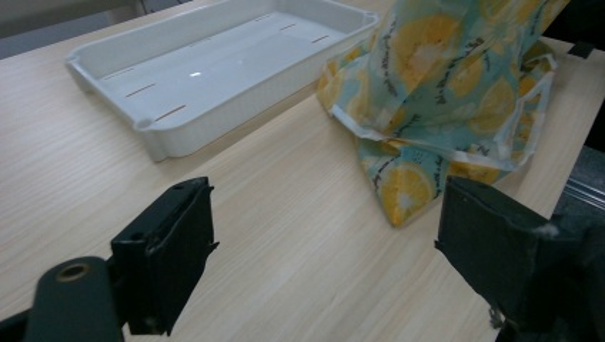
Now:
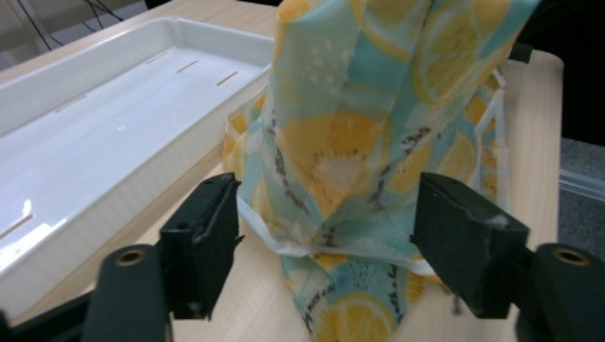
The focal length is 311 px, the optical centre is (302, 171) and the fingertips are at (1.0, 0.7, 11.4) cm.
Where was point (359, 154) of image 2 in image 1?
[441, 42]
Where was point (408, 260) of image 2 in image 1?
[453, 150]
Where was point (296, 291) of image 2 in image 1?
[369, 165]
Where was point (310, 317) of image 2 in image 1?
[379, 176]
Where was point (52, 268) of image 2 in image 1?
[200, 135]
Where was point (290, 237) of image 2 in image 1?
[373, 126]
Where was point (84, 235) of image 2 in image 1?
[219, 121]
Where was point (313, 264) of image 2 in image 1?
[384, 149]
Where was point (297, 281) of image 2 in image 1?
[370, 161]
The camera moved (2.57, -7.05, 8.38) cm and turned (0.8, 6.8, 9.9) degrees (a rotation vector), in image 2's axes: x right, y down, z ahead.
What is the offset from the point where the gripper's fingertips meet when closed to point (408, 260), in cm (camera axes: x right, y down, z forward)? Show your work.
Same point in image 1: (453, 150)
Lens distortion: small
Corrected for the turn = (453, 150) rotated by (-0.8, -6.8, -9.9) degrees = (405, 134)
Shift in y = 134 − 260 = -126 px
Pixels from centre = 134 − 171 = -37 px
Depth = (focal length × move down − pixels from centre × move ahead) ÷ shift = (311 × (-7.05) − (-37) × 8.38) ÷ (-126) = (-2192.55 − (-310.06)) ÷ (-126) = -1882.49 ÷ (-126) = 14.9 cm
Right of the camera = (x − centre x) × depth ÷ focal length = (408 − 302) × 14.9 ÷ 311 = 5.1 cm
Down from the camera = (y − centre y) × depth ÷ focal length = (260 − 171) × 14.9 ÷ 311 = 4.3 cm
Offset = (right, down, depth) − fingertips = (5.1, 4.3, 14.9) − (1.0, 0.7, 11.4) = (4.1, 3.6, 3.5) cm
Would the fingertips close on that exact spot? no
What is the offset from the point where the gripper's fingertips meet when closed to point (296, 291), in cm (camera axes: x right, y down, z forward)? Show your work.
Same point in image 1: (369, 165)
Lens distortion: small
Corrected for the turn = (369, 165) rotated by (-0.8, -6.8, -9.9) degrees = (330, 161)
Shift in y = 161 − 291 = -130 px
Pixels from centre = 161 − 171 = -10 px
Depth = (focal length × move down − pixels from centre × move ahead) ÷ shift = (311 × (-7.05) − (-10) × 8.38) ÷ (-130) = (-2192.55 − (-83.8)) ÷ (-130) = -2108.75 ÷ (-130) = 16.2 cm
Right of the camera = (x − centre x) × depth ÷ focal length = (296 − 302) × 16.2 ÷ 311 = -0.3 cm
Down from the camera = (y − centre y) × depth ÷ focal length = (291 − 171) × 16.2 ÷ 311 = 6.3 cm
Offset = (right, down, depth) − fingertips = (-0.3, 6.3, 16.2) − (1.0, 0.7, 11.4) = (-1.3, 5.6, 4.8) cm
Would the fingertips close on that exact spot? no
